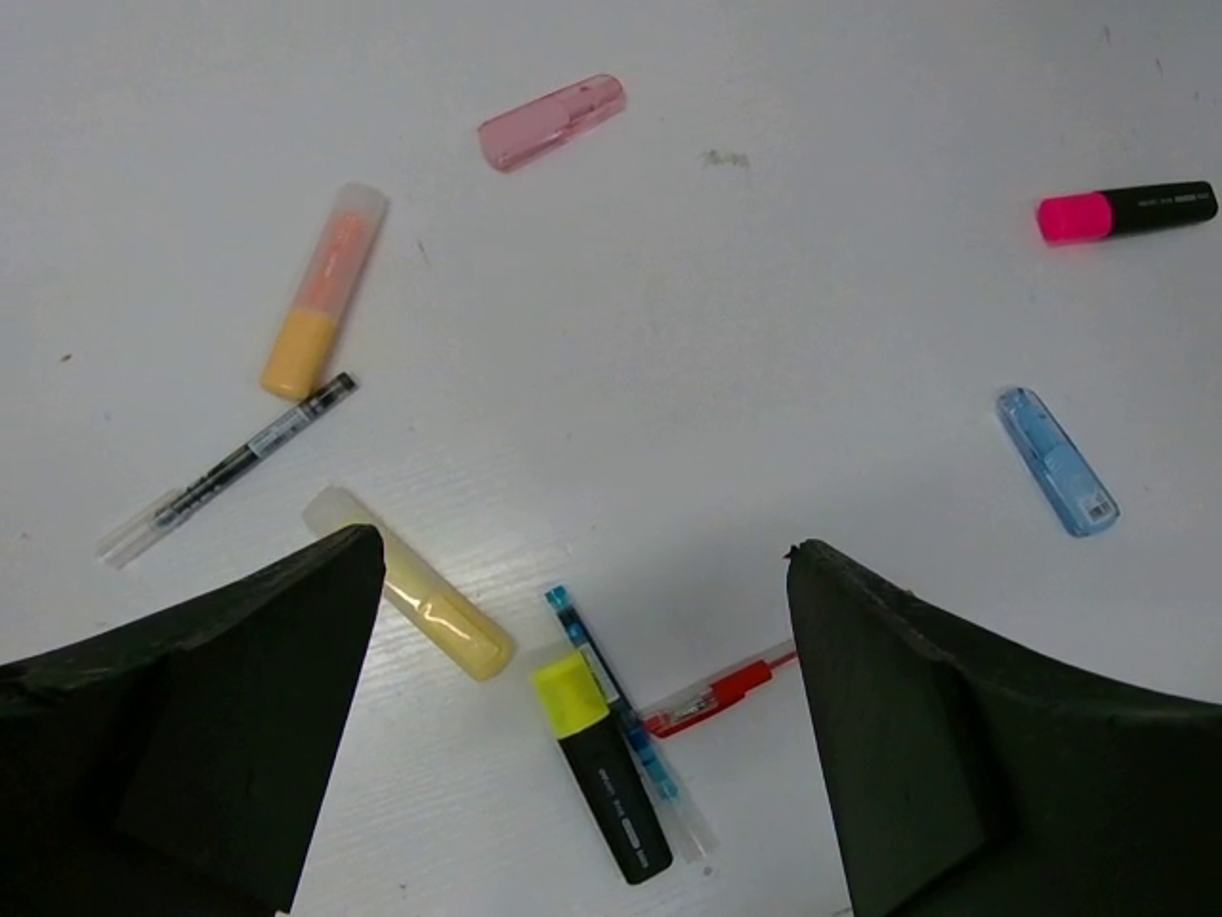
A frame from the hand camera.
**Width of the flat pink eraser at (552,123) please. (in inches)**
About 1.1 in

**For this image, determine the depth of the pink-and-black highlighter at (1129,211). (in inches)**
About 16.4 in

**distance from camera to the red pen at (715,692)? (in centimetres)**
About 35.7 cm

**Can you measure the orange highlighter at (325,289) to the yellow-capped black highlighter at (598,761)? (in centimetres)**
About 26.1 cm

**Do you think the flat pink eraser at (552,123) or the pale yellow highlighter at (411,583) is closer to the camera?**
The pale yellow highlighter

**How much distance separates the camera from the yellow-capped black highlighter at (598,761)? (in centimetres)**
About 33.7 cm

